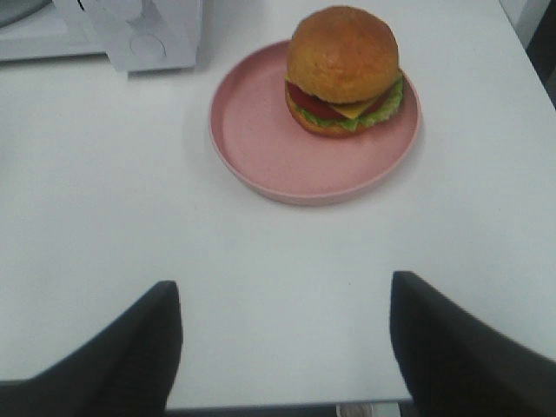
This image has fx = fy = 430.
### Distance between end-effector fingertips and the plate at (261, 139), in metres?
Approx. 0.339 meters

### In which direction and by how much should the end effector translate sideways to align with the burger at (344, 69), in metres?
0.063 meters right

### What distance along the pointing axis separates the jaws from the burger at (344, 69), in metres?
Approx. 0.289 meters

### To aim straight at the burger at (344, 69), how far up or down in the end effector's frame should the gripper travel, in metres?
0.038 meters up

